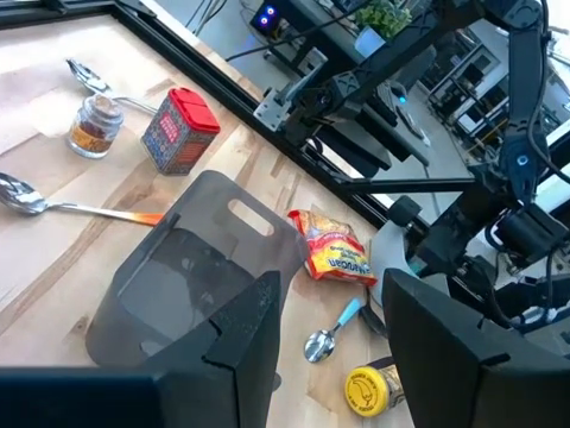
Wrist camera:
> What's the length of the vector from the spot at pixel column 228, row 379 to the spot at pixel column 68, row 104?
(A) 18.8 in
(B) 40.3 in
A
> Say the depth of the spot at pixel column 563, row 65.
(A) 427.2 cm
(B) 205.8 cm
A
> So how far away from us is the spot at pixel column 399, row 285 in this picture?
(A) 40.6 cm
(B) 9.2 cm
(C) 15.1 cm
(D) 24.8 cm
B
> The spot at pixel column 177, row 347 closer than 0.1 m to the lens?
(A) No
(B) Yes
B
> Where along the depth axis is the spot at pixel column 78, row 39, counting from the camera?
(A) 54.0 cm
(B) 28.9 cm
A
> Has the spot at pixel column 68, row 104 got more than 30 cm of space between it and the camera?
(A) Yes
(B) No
A
